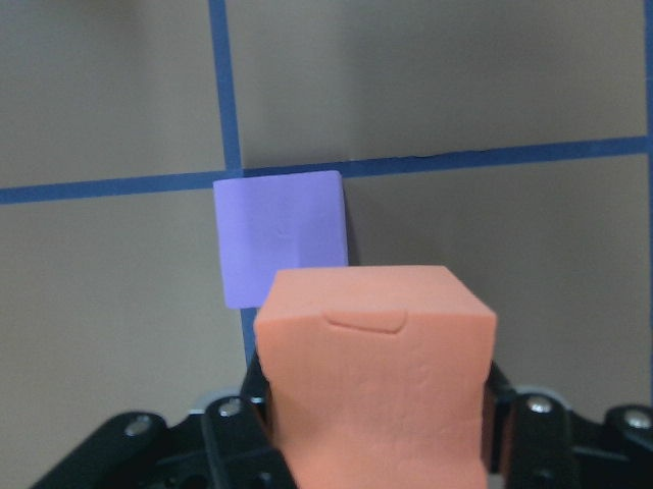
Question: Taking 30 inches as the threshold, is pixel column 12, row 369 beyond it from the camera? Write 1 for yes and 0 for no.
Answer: 0

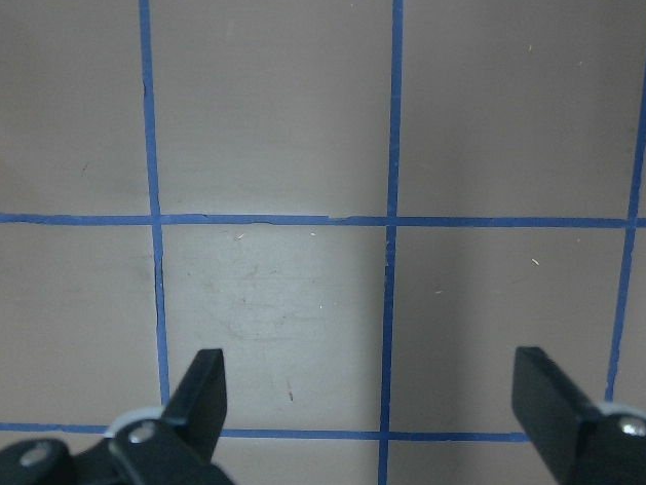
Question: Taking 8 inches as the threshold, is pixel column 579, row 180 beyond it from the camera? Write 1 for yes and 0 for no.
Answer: 1

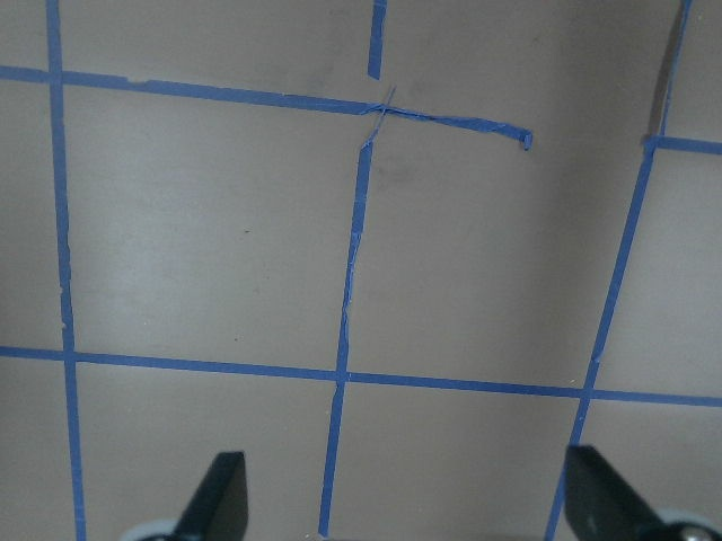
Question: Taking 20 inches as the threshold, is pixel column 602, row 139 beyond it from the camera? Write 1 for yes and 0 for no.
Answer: 0

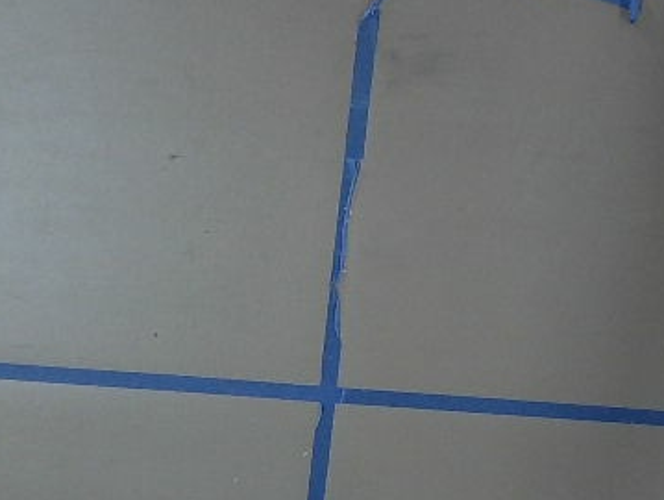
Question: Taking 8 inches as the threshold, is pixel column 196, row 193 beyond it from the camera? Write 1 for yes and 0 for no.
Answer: 1

